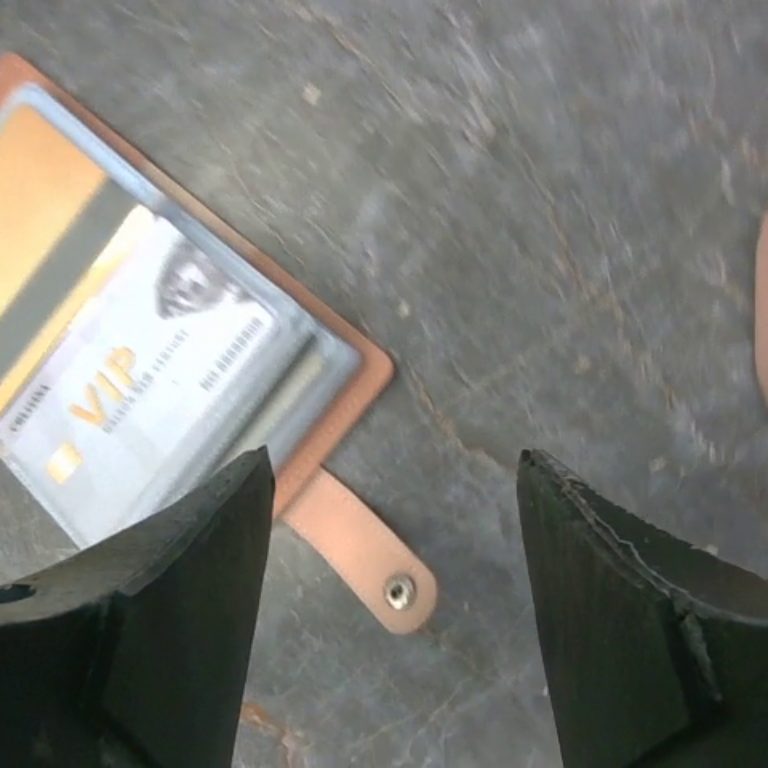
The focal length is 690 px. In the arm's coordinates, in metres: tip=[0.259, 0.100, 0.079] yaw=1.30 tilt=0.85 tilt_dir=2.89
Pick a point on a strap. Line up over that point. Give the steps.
Strap: pixel (388, 576)
Going straight down, the gripper lands at: (401, 430)
Offset right in the picture ~ -0.004 m
Offset up in the picture ~ -0.047 m
Picture right, in the arm's axes = (cos(yaw), sin(yaw)) = (cos(1.30), sin(1.30)) = (0.267, 0.964)
Picture up, in the arm's axes = (-sin(yaw), cos(yaw)) = (-0.964, 0.267)
Move = offset right * picture right + offset up * picture up = -0.004 * (0.267, 0.964) + (-0.047) * (-0.964, 0.267) = (0.044, -0.016) m
Target = tip + move = (0.259, 0.100) + (0.044, -0.016) = (0.303, 0.084) m
Length of the move = sqrt(0.044**2 + (-0.016)**2) = 0.047 m
Already lined up (within 0.02 m)? 0.047 >= 0.02, so no
